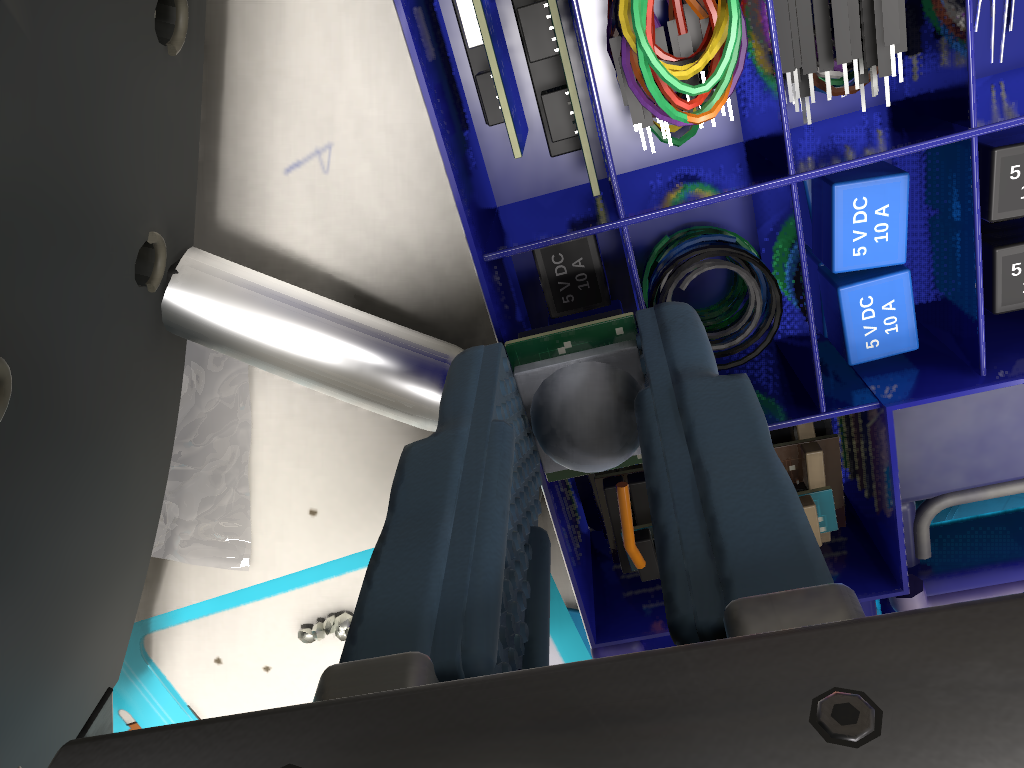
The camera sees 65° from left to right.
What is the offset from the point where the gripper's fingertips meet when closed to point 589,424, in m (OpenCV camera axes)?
(0.000, 0.006, -0.014)

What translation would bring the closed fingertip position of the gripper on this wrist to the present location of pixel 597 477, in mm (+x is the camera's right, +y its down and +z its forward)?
(7, 22, 44)

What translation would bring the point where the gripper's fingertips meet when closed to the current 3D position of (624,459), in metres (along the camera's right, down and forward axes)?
(0.006, 0.013, -0.007)

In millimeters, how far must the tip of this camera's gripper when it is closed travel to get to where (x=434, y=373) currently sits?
59

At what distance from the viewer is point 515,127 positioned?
0.507ft

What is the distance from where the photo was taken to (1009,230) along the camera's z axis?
17.0 cm

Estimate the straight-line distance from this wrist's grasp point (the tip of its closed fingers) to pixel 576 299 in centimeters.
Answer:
4.1

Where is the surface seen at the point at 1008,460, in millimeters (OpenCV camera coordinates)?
(112, 17, 181)

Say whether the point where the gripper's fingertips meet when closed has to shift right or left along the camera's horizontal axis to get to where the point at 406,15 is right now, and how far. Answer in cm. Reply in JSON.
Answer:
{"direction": "left", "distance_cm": 3.2}

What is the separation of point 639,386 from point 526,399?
0.02 meters

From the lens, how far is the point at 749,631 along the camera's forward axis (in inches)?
2.94

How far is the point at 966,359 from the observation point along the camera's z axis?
169 millimetres

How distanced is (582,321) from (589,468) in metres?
0.03

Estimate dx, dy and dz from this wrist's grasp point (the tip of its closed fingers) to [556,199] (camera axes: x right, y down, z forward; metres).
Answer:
(-0.004, -0.043, 0.032)

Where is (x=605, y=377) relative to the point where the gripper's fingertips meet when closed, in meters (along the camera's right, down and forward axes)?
(0.003, -0.002, -0.011)

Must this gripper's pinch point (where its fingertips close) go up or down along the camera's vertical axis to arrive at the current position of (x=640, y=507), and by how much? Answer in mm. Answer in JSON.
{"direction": "down", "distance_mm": 29}

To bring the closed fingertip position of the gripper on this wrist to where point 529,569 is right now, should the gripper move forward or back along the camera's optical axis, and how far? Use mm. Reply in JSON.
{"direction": "back", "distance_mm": 26}

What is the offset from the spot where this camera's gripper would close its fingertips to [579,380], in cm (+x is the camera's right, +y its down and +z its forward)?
(-0.2, -0.2, -1.2)

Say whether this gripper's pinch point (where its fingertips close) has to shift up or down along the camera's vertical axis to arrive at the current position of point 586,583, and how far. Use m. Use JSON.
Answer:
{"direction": "down", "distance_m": 0.049}

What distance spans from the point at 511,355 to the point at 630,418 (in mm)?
25
